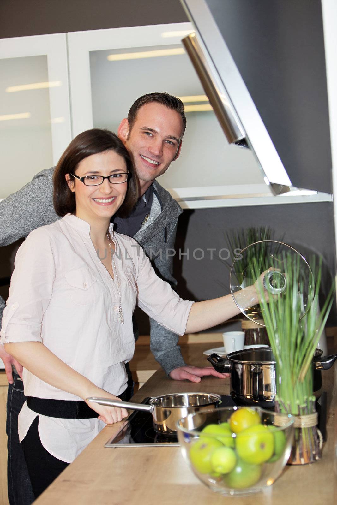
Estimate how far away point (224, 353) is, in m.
1.863
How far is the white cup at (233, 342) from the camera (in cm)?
174.4
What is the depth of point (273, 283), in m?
1.324
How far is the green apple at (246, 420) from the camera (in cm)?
77.1
